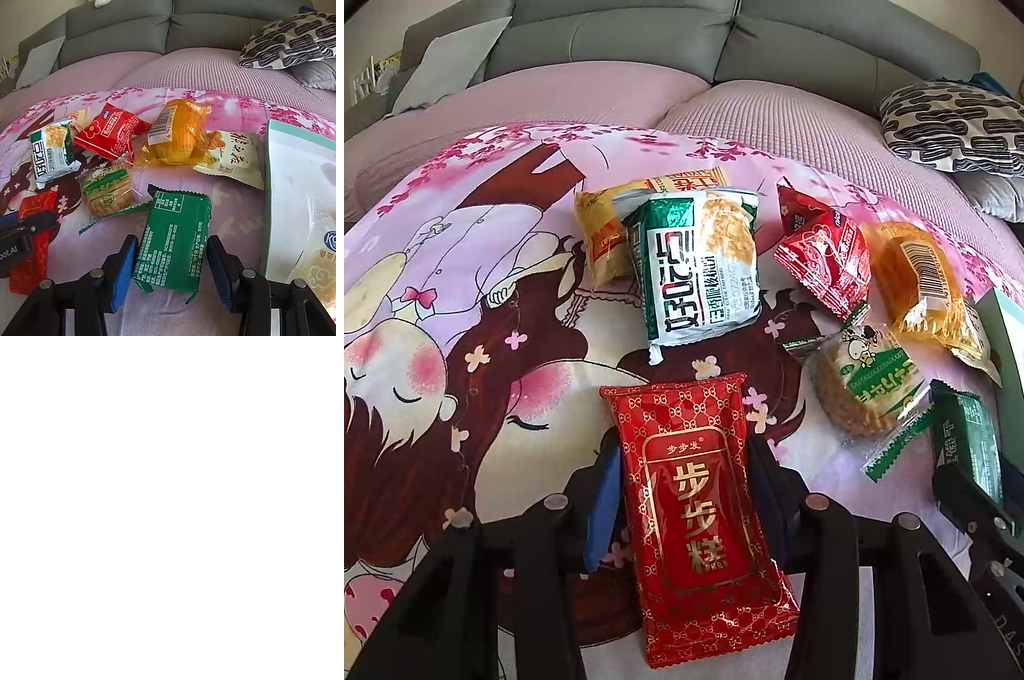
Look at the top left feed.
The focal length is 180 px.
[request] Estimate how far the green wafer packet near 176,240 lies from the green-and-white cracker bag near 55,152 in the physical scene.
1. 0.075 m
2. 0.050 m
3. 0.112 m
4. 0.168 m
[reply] 4
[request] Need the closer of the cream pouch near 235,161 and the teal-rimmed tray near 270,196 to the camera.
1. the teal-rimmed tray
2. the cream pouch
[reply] 1
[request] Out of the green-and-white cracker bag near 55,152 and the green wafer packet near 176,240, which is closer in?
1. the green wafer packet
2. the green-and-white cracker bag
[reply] 1
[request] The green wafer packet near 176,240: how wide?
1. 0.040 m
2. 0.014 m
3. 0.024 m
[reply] 1
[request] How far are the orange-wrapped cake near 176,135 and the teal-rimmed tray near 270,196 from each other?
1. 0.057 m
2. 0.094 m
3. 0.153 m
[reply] 2
